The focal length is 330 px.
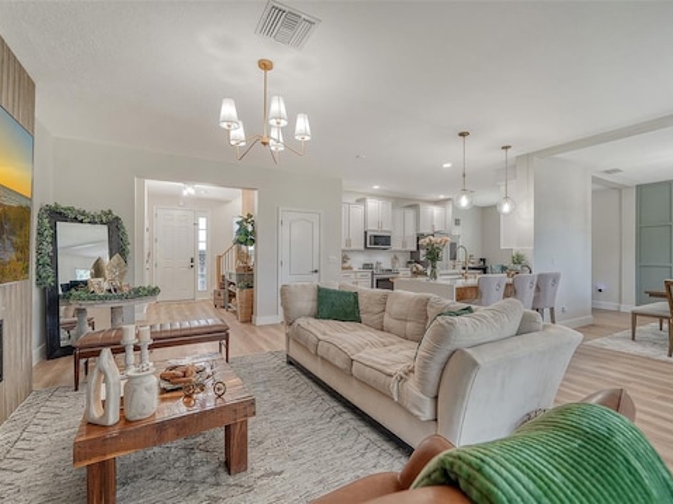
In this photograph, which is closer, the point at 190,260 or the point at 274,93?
the point at 274,93

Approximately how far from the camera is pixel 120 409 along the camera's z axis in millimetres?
1599

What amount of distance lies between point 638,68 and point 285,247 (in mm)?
4657

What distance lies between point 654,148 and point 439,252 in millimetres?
3151

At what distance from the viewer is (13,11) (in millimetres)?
2091

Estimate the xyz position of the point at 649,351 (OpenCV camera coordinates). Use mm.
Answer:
(3698, 1177, 3853)

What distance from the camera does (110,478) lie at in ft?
4.87

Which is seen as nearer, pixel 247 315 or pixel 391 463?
pixel 391 463

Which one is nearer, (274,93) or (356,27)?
(356,27)

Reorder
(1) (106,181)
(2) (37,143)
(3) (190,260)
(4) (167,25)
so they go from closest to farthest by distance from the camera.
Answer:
(4) (167,25), (2) (37,143), (1) (106,181), (3) (190,260)

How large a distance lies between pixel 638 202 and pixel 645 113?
4.37 metres

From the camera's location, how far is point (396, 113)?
11.2ft

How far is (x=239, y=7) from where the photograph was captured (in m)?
2.01

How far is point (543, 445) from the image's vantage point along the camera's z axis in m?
0.46

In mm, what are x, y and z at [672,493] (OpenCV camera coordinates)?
(518, 372, 502)

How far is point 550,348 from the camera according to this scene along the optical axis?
1865 mm

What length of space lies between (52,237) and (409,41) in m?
4.13

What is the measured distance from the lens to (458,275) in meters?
5.18

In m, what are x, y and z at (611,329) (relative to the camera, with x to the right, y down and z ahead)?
(4.24, 1.19, 5.04)

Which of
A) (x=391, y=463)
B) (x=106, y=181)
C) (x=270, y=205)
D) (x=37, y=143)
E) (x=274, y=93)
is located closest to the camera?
(x=391, y=463)

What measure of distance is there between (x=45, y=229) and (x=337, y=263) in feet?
13.3

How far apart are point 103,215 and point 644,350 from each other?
22.2ft

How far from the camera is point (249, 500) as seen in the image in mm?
1597
